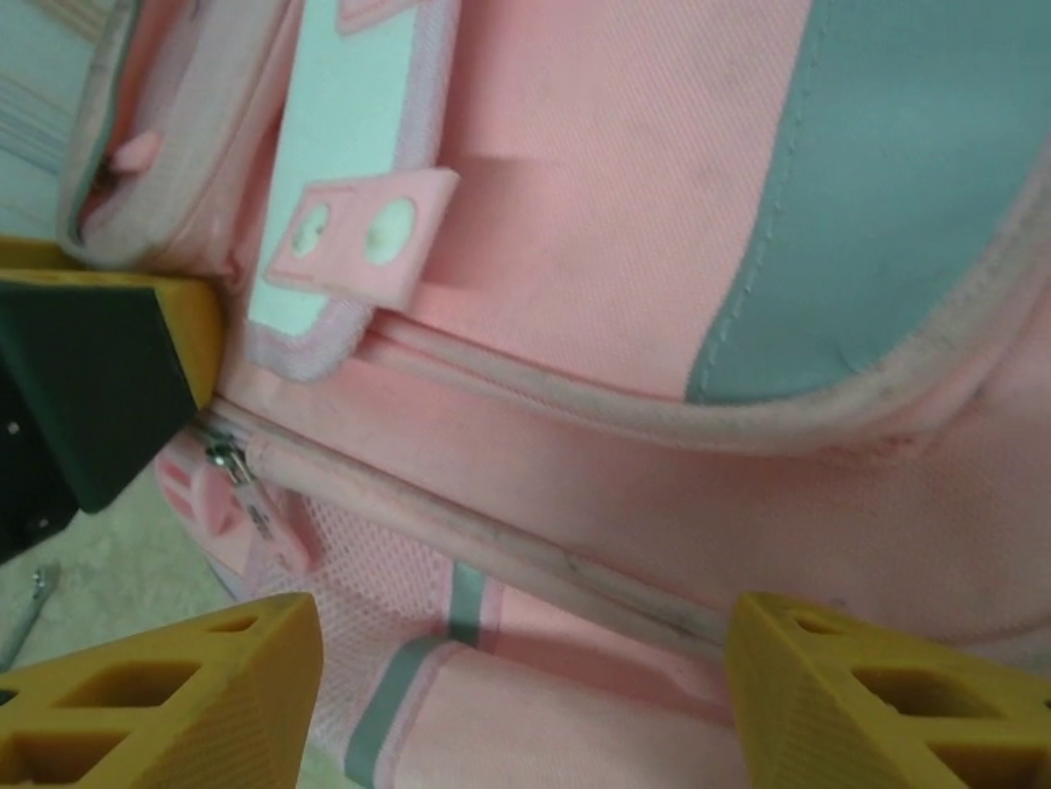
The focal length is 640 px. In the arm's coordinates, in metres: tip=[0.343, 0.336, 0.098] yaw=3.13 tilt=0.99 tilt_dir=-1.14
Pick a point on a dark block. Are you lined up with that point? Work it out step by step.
Dark block: pixel (82, 387)
Spot straight below the gripper: (598, 639)
Error right in the image ≈ -0.089 m
Error up in the image ≈ 0.049 m
Image right, in the arm's axes = (cos(yaw), sin(yaw)) = (cos(3.13), sin(3.13)) = (-1.000, 0.012)
Image up, in the arm's axes = (-sin(yaw), cos(yaw)) = (-0.012, -1.000)
Move = error right · image right + error up · image up = -0.089 · (-1.000, 0.012) + 0.049 · (-0.012, -1.000) = (0.088, -0.050) m
Target = tip + move = (0.343, 0.336) + (0.088, -0.050) = (0.431, 0.286) m
Length of the move = √(0.088² + (-0.050)²) = 0.101 m
Lined up (within 0.02 m)? 0.101 ≥ 0.02, so no
